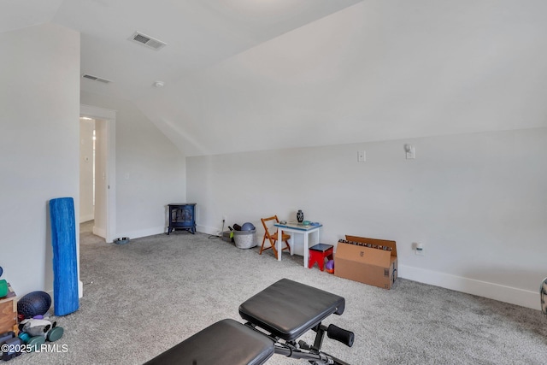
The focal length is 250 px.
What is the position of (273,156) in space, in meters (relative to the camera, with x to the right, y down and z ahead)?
(-0.01, -0.44, 4.19)

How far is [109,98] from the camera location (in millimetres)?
4375

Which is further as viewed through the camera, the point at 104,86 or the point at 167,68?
the point at 104,86

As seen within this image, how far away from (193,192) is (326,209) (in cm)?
312

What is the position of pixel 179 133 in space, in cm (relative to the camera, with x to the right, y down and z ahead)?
(-182, -95, 495)

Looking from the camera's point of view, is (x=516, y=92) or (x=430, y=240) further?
(x=430, y=240)

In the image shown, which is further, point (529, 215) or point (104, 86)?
point (104, 86)

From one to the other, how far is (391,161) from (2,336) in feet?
12.3

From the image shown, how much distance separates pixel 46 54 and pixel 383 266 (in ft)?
12.5

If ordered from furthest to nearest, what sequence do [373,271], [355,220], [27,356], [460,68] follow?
[355,220] → [373,271] → [460,68] → [27,356]

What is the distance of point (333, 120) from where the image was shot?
318 centimetres

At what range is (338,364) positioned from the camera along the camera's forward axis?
1.43 metres

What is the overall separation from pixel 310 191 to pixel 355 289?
150cm

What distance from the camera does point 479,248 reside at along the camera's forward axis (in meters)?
2.56

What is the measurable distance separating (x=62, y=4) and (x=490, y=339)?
4.15 metres

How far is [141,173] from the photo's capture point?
4.88m

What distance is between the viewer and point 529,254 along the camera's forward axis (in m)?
2.36

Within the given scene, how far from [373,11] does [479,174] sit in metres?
1.89

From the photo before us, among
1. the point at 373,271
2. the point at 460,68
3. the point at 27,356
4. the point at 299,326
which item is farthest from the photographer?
the point at 373,271

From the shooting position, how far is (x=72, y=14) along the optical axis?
2.16m

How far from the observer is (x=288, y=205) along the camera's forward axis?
4.02m

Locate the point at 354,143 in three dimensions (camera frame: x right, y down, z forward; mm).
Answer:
(1057, -514, 3324)

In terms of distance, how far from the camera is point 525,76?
2033 millimetres
